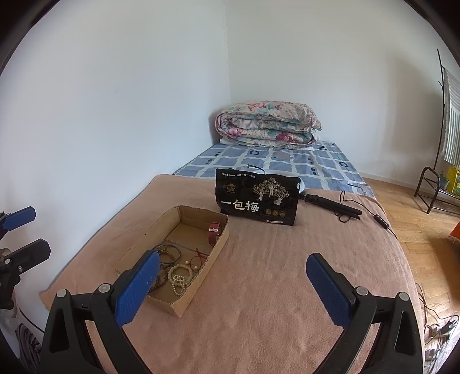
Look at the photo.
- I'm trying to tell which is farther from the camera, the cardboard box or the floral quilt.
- The floral quilt
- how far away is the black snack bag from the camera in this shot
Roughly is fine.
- About 47 centimeters
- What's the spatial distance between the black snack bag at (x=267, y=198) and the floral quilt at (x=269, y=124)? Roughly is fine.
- About 84 centimeters
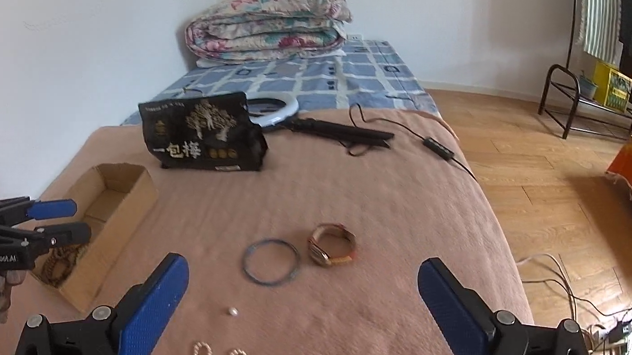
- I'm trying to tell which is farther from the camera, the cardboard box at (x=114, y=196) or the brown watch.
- The cardboard box
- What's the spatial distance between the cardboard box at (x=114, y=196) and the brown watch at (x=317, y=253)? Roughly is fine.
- About 41 centimeters
